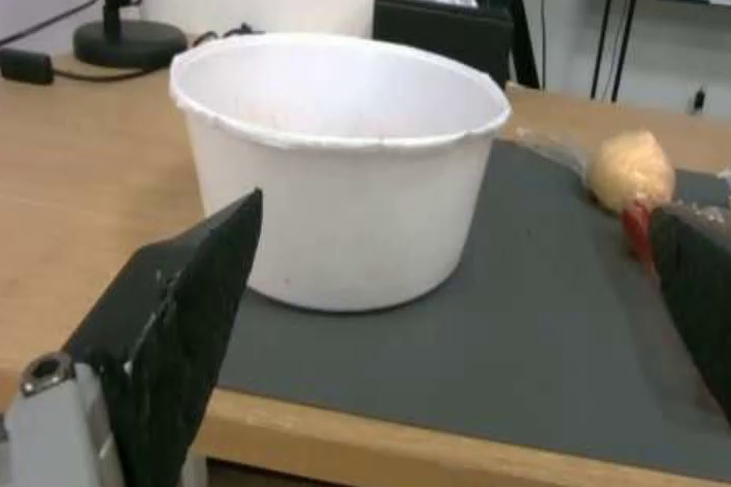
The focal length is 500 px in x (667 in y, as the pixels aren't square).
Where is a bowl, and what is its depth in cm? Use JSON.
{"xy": [341, 160], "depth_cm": 25.9}
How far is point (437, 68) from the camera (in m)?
0.42
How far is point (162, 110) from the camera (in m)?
0.55
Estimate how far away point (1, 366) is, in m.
0.26
